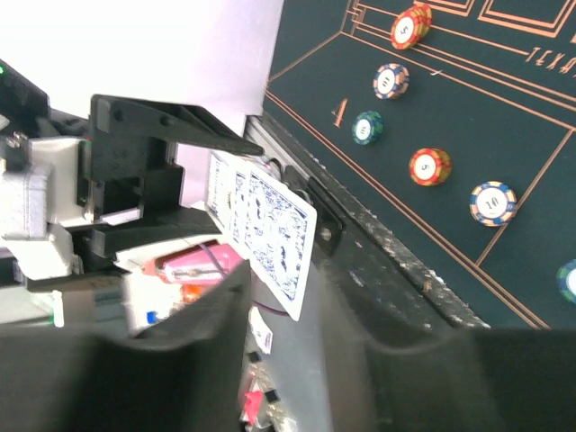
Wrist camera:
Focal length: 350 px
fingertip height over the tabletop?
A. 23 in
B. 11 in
B
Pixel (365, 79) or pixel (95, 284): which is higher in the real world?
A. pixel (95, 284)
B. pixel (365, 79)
A
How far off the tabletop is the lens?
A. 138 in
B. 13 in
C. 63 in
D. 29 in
B
